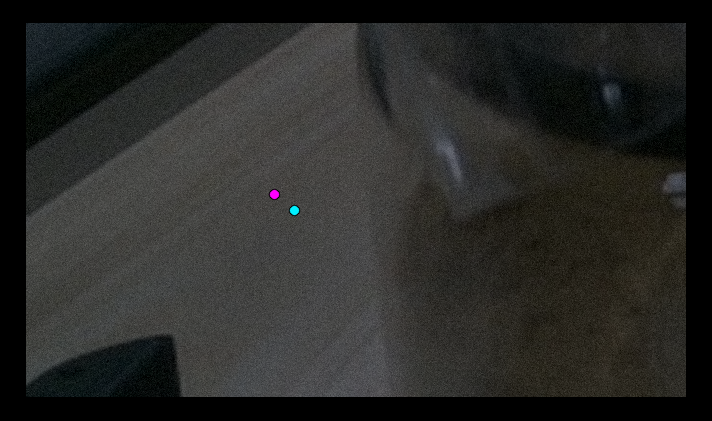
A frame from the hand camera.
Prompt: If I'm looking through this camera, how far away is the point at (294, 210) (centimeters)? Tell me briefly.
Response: Somewhere near 20 centimetres.

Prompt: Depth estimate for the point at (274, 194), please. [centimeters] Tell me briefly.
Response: It's 20 centimetres away.

